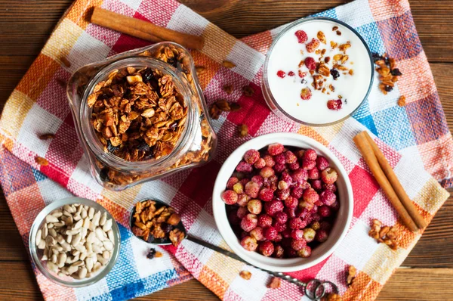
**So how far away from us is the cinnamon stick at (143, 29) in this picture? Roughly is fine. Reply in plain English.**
Looks like 0.49 metres.

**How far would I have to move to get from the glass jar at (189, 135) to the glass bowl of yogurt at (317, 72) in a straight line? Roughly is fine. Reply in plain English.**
Close to 0.11 metres.

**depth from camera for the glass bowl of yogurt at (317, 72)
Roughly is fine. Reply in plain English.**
Roughly 0.47 metres.

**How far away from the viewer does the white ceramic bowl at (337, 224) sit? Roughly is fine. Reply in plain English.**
I'd estimate 0.46 metres.

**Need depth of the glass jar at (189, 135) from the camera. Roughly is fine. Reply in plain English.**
It's about 0.43 metres away.

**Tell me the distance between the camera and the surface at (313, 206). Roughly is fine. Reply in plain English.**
About 0.46 metres from the camera.

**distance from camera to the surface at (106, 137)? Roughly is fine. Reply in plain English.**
Depth: 0.42 metres.

